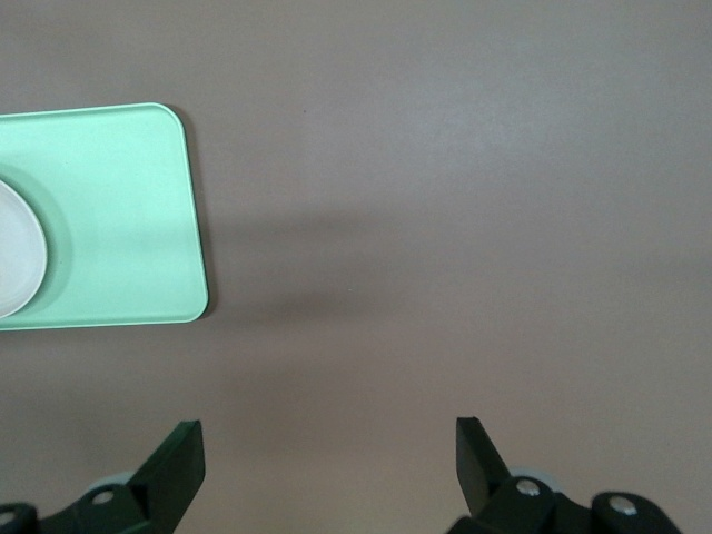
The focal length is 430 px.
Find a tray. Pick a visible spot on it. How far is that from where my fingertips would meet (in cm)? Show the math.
Where the fingertips would meet: pixel (330, 425), depth ≈ 16.4 cm
Tray: pixel (102, 172), depth ≈ 51.7 cm
Ahead = object depth − fingertip depth = 51.7 − 16.4 = 35.3 cm
Right of the fingertips ≈ -29.9 cm
Down from the fingertips ≈ -17.6 cm
Straight-line distance = √(ahead² + right² + down²) = √(35.3² + (-29.9)² + (-17.6)²) = 49.5 cm
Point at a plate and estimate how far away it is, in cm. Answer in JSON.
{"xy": [23, 247], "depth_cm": 54.2}
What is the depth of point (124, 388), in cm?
58.9
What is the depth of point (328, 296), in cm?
53.7
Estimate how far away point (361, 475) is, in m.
0.593
